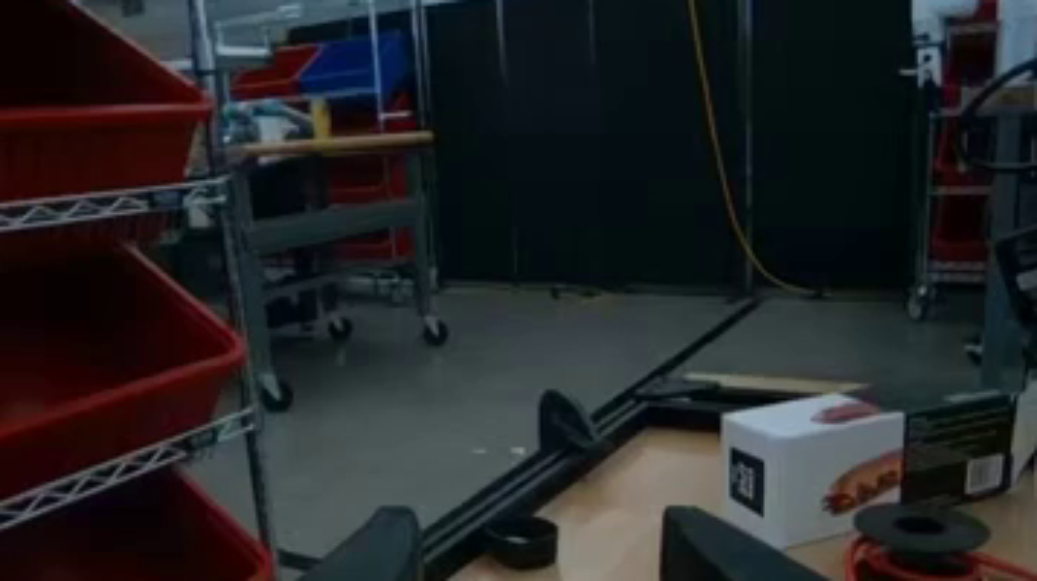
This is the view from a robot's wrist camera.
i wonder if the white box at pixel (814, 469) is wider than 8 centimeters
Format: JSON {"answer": true}
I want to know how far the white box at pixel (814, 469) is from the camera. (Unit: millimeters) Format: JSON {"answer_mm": 557}
